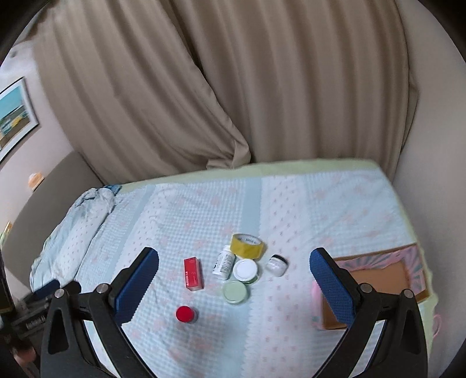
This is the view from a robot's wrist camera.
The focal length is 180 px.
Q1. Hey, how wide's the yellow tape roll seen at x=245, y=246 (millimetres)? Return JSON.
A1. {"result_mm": 98}

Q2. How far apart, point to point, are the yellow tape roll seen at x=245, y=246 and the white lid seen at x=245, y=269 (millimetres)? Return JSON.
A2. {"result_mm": 69}

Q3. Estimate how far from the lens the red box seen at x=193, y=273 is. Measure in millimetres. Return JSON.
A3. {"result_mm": 519}

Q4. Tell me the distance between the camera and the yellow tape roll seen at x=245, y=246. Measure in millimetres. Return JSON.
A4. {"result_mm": 494}

